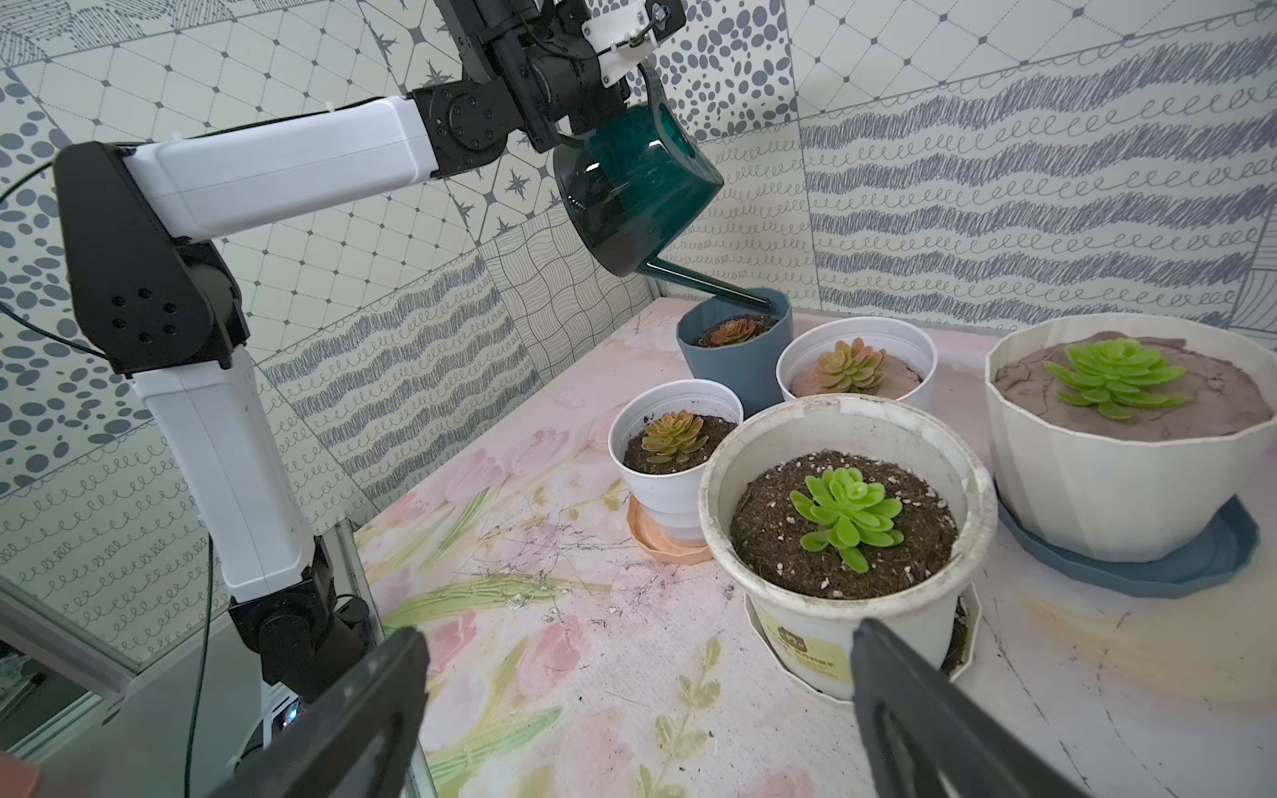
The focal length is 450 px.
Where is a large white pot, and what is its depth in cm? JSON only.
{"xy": [858, 425], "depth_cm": 33.5}
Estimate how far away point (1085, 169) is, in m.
0.436
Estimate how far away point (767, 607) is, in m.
0.253
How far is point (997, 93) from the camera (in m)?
0.452
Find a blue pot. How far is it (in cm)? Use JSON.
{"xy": [742, 364], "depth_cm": 49.1}
